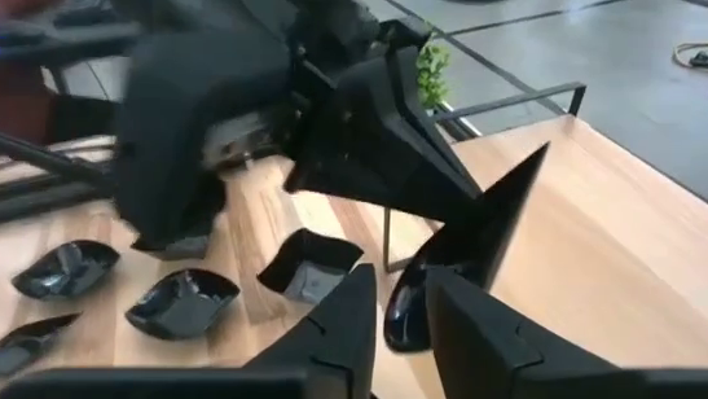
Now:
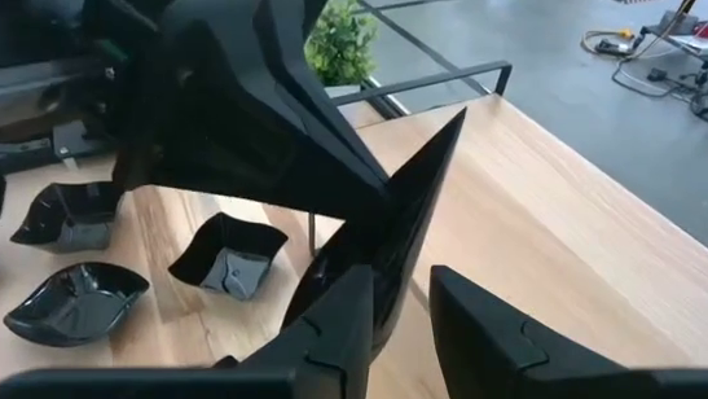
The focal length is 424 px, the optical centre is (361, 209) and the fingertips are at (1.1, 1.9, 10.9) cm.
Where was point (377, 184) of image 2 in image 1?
[474, 196]
